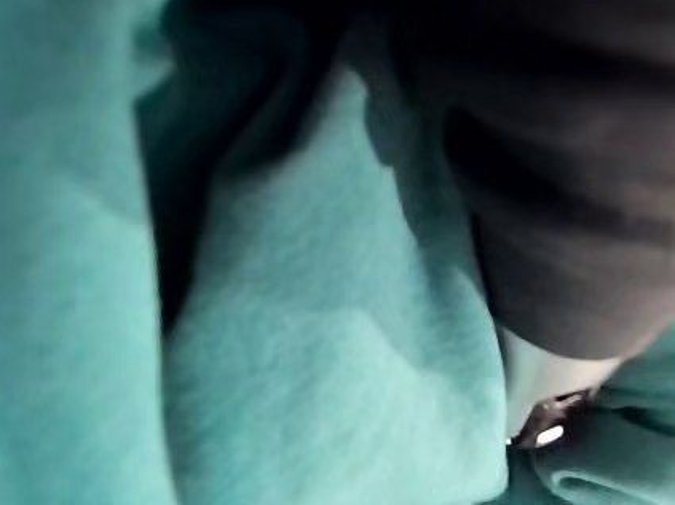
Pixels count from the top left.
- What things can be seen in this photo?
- Folded teal fabric, a dark rounded shape at the right, and a pale piece with a small shiny dark part below it.
- I want to know how far the teal cloth at (32, 282) is from the surface at (59, 196). Give it in cm. Answer in JSON.
- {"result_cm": 1}
- What is the distance between the camera and the teal cloth at (32, 282)? Give it in cm. Answer in JSON.
- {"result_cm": 5}
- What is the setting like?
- A dim close-up among cloth folds
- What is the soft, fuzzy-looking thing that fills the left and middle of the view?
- It is fabric hanging or lying in folds.
- Please report the distance between the lens and the surface at (228, 453). Give it in cm. Answer in JSON.
- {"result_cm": 6}
